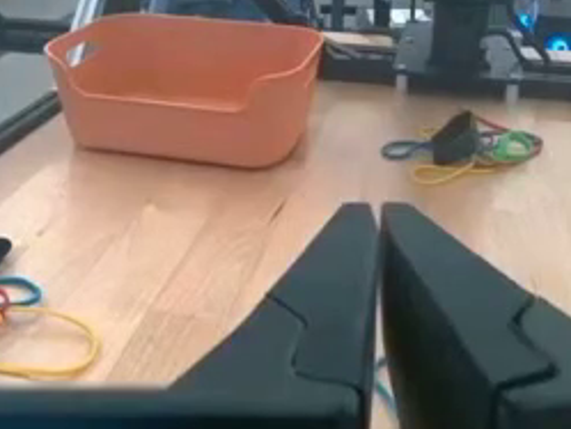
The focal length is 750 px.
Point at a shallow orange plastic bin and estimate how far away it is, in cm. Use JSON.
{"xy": [209, 72], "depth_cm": 67.4}
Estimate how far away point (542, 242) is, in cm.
47.7
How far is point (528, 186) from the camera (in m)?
0.552
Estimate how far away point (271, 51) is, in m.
0.655
